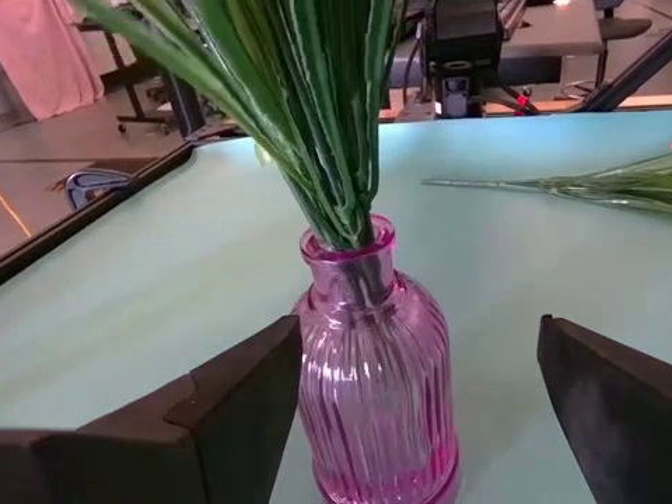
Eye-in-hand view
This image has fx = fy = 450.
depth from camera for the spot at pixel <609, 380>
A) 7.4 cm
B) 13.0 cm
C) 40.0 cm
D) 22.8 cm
A)
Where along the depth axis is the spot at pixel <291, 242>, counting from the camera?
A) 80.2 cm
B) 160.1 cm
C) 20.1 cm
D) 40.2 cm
D)
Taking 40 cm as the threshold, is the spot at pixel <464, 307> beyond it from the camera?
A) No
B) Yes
A)
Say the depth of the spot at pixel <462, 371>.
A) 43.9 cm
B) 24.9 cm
B)
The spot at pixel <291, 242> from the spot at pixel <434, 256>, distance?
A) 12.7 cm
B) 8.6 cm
A)
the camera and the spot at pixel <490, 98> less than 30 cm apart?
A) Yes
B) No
B)
